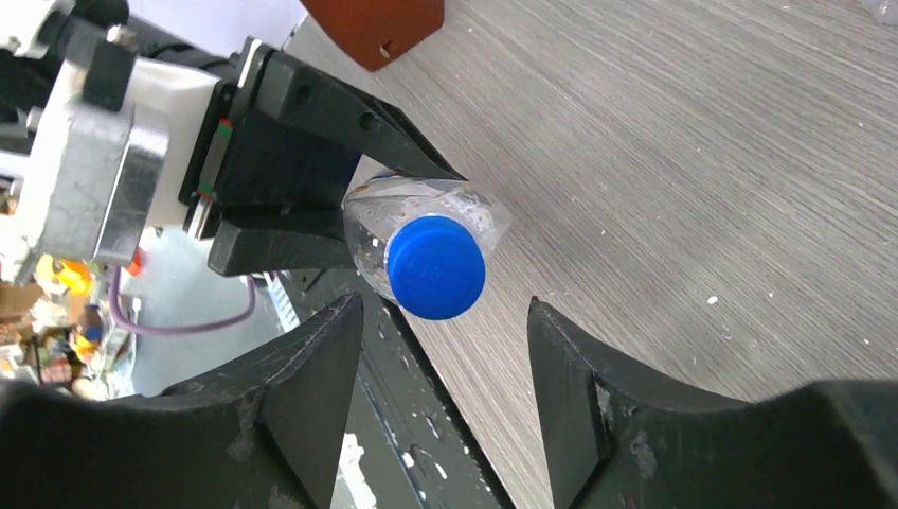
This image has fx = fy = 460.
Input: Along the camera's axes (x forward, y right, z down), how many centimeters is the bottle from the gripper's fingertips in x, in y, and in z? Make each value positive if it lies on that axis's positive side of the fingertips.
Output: [-1.1, -0.5, -2.6]
